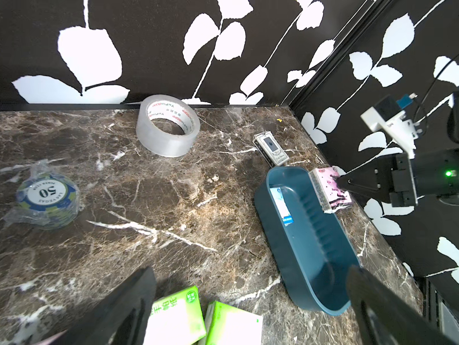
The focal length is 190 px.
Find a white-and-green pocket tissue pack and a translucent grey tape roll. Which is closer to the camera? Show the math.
White-and-green pocket tissue pack: pixel (233, 326), depth ≈ 24.0 cm
Translucent grey tape roll: pixel (165, 144), depth ≈ 32.0 cm
Depths: 24.0 < 32.0
Answer: white-and-green pocket tissue pack
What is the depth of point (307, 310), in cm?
31.4
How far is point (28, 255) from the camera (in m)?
0.195
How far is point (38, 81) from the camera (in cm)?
27.2
